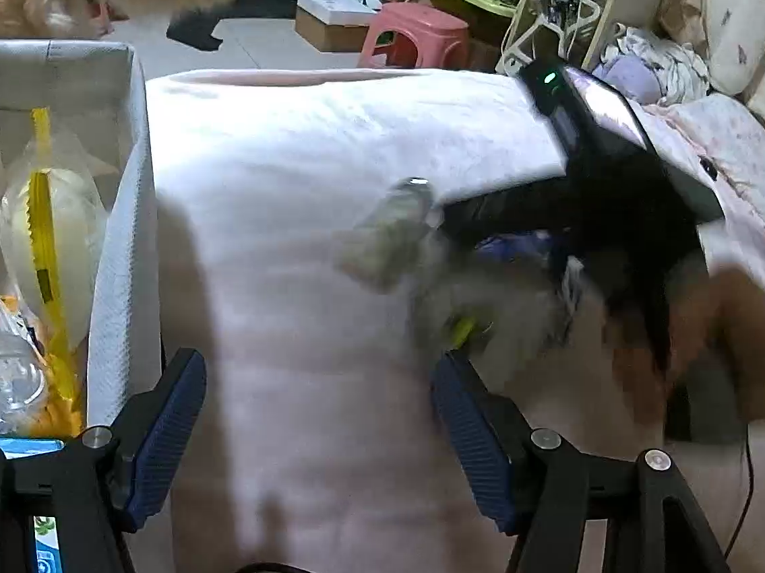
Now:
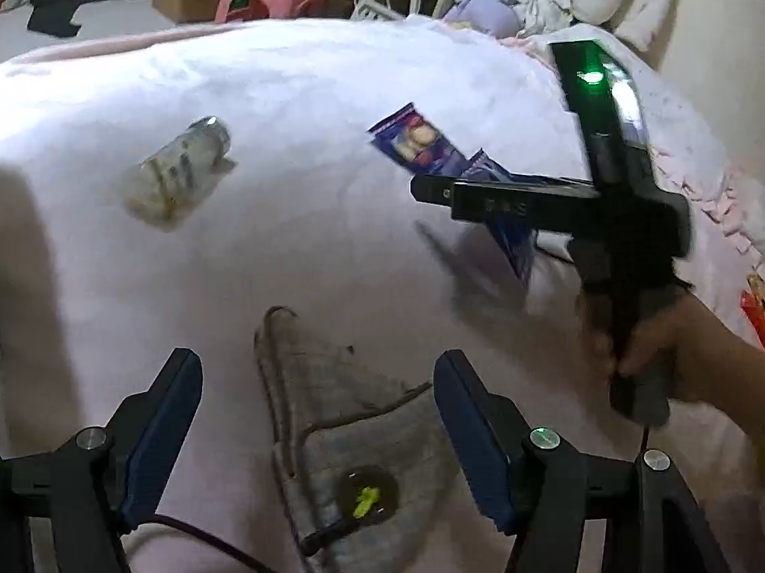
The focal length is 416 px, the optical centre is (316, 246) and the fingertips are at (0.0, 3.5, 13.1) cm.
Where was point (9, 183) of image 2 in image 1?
[171, 218]
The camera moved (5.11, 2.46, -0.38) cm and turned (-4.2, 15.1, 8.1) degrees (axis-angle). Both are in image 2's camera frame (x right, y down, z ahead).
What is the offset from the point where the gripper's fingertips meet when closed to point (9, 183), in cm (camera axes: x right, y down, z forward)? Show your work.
In image 1: (171, 218)
Lens distortion: too large to triangulate
Estimated depth: about 20.9 cm
Right of the camera: about -19.5 cm
Down from the camera: about -4.0 cm
From the fingertips = (right, down, depth) - fingertips = (-19.5, -4.0, 20.9) - (0.0, 3.5, 13.1) = (-19.5, -7.5, 7.8) cm
Between the fingers? no
